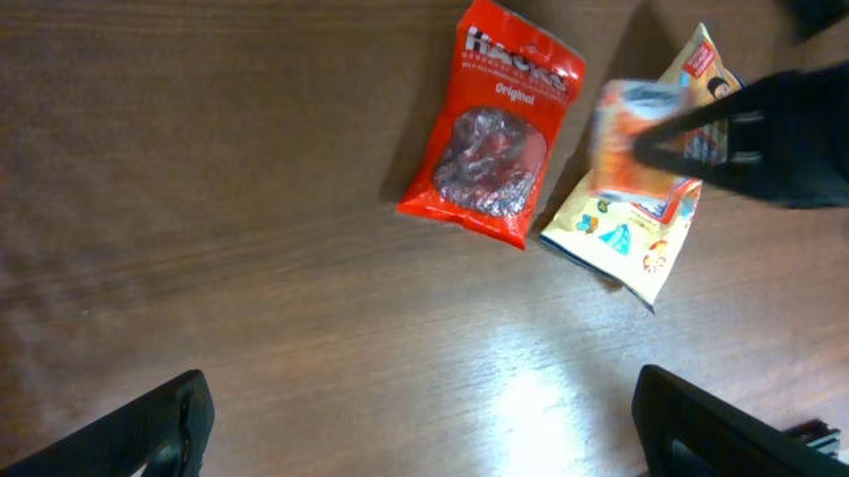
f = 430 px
Your fingertips get to the red snack bag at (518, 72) if you move the hand 7 cm right, 4 cm up and 26 cm forward.
